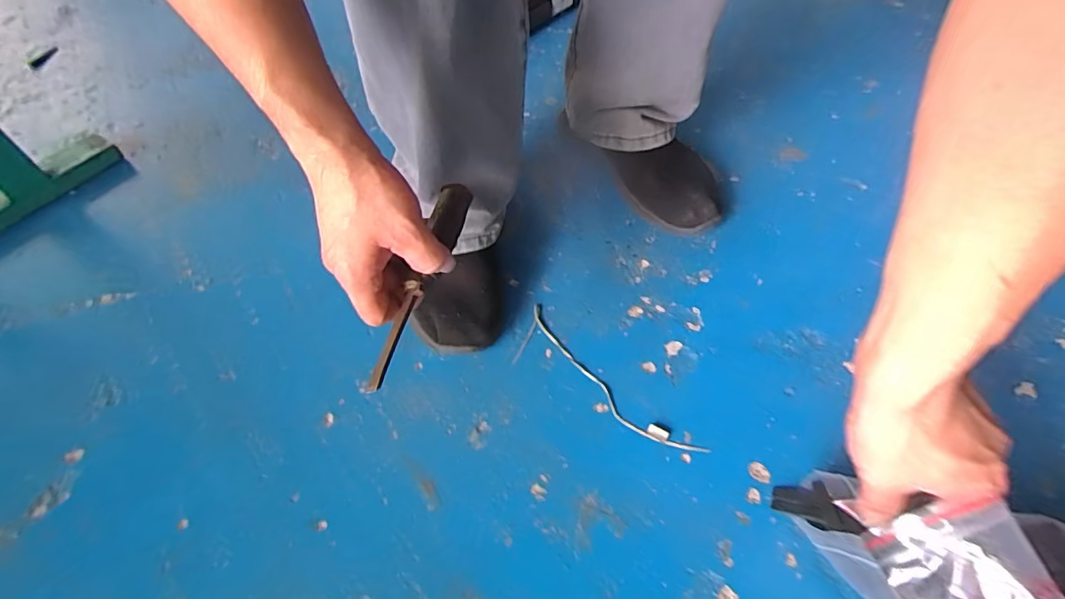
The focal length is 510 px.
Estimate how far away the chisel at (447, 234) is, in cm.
38.7
